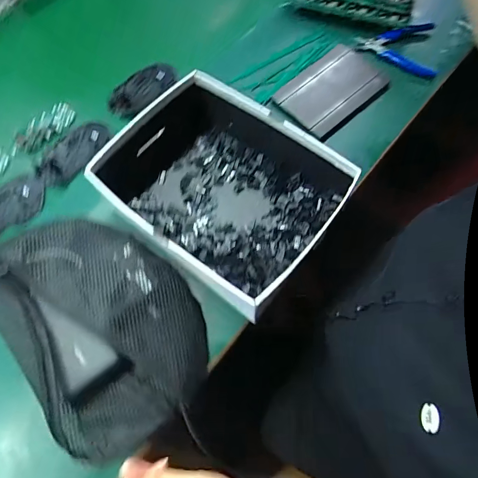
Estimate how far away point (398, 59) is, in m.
0.59
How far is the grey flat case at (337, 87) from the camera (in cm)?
55.8
